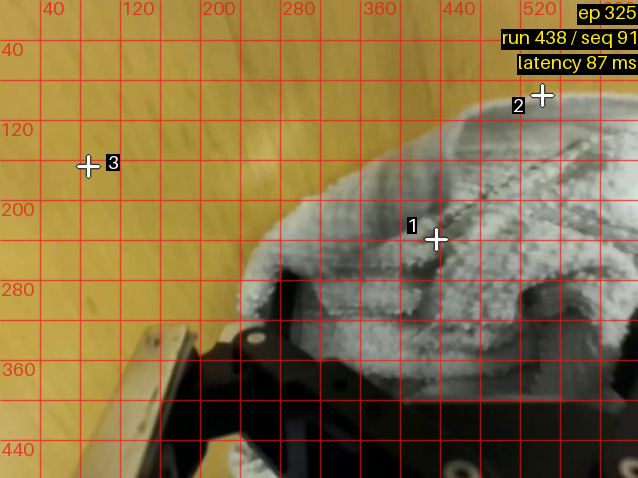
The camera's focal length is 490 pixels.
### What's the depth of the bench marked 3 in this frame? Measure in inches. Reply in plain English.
The image puts the bench marked 3 at a depth of 6.1 inches.

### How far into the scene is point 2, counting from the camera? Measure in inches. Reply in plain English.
In this image, the depth of point 2 is roughly 5.2 inches.

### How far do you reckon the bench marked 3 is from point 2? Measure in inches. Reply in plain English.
Between the bench marked 3 and point 2, the distance is 5.4 inches.

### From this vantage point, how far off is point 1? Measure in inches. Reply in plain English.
Seen from the camera, point 1 lies at a depth of 5.4 inches.

